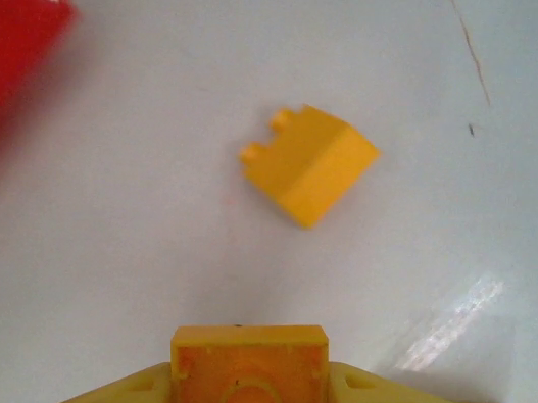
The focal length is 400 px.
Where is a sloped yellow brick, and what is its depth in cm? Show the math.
Position in the image: (310, 175)
Edges: (269, 198), (341, 119)
Size in the image = sqrt((341 - 269)^2 + (198 - 119)^2) = 107 px
True size: about 3.3 cm
Depth = focal length * true size / size in the image = 400 * 3.3 / 107 = 12.3 cm
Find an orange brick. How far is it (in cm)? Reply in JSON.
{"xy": [249, 401], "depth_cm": 8.0}
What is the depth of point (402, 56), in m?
0.146
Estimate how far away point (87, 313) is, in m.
0.155
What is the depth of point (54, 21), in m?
0.124
